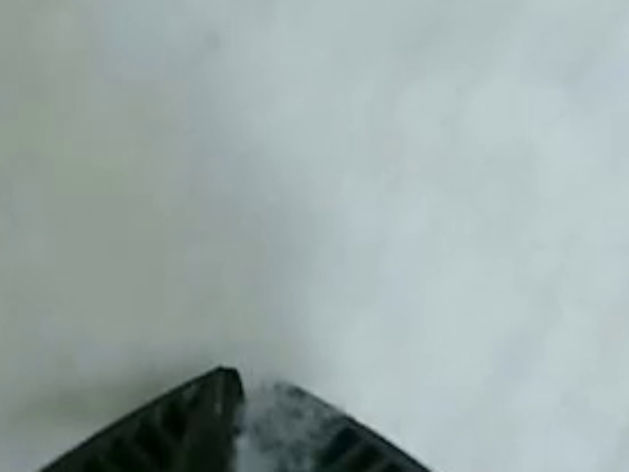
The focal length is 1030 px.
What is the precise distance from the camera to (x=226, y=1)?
0.137 meters

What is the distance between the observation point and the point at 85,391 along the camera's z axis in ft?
0.477

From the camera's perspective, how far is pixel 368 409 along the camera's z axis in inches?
6.18

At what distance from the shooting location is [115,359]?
5.72 inches

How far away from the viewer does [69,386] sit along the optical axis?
0.476 ft

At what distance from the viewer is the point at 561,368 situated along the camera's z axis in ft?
0.534

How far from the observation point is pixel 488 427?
6.39 inches

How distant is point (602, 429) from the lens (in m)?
0.167
